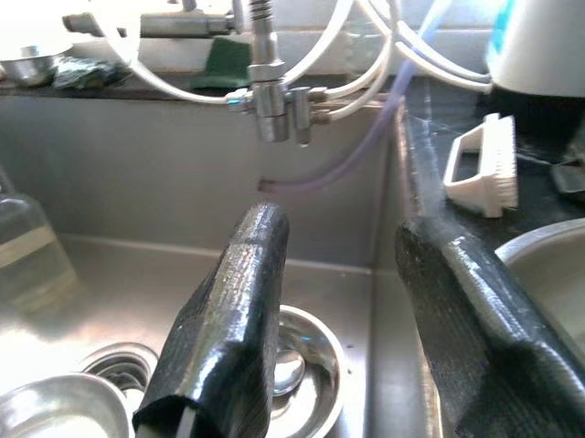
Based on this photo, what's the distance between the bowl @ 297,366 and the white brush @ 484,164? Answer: Roughly 10.7 inches in a straight line.
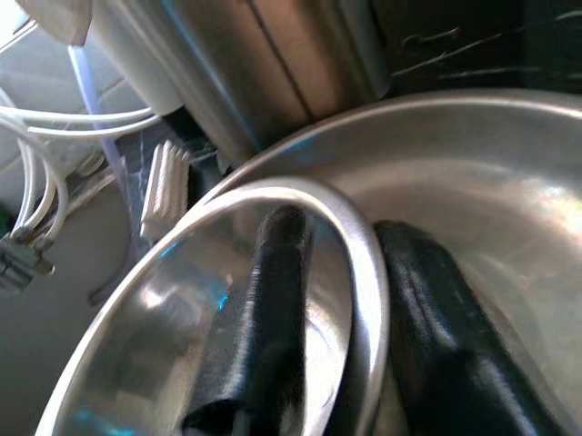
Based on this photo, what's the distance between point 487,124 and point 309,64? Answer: Roughly 3.4 inches in a straight line.
